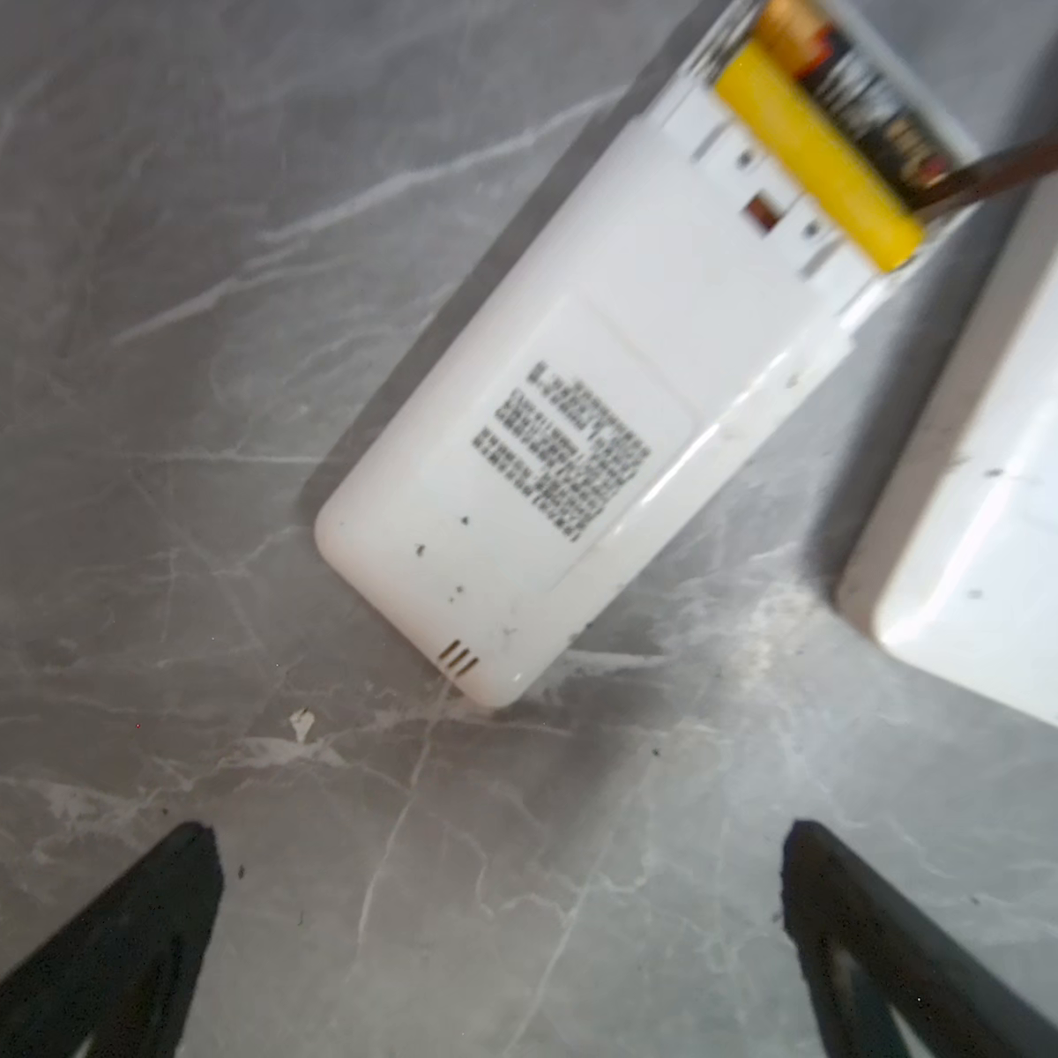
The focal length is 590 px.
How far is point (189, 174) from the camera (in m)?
0.123
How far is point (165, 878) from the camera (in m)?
0.081
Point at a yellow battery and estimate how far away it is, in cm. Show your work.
Location: (761, 93)
Edges: (730, 62), (911, 255)
Size in the image = sqrt((911 - 730)^2 + (255 - 62)^2) = 265 px
Real size: about 4.3 cm
Distance = focal length * real size / size in the image = 590 * 4.3 / 265 = 9.6 cm
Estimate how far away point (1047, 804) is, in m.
0.127
